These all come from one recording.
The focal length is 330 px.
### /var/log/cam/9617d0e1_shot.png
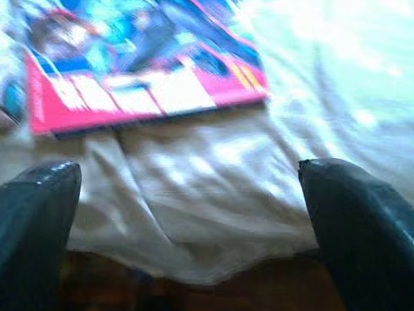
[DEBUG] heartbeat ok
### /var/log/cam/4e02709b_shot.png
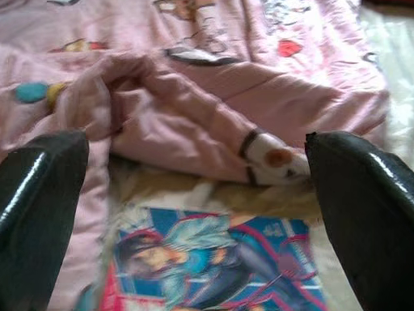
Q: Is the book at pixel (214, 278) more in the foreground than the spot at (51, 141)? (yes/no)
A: No.
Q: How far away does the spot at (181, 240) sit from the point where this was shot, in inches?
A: 12.9
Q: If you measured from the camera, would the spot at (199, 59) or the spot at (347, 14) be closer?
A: spot at (199, 59)
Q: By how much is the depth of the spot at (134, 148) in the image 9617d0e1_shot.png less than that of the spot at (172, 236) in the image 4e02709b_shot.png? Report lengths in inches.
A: 1.7
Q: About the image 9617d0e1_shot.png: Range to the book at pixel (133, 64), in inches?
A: 11.4
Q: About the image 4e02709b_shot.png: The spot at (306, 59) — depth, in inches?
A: 24.6
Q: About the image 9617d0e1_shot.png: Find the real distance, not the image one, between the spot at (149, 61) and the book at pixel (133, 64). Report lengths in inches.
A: 0.6
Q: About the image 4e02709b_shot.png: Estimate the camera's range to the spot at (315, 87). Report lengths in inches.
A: 17.3
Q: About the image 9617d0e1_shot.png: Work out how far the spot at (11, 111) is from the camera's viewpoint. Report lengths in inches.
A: 11.0
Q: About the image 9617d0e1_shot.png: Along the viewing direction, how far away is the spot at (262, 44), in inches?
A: 12.7
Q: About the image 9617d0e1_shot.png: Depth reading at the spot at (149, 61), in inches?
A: 11.4
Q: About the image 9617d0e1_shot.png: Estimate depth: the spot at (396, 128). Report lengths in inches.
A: 12.1
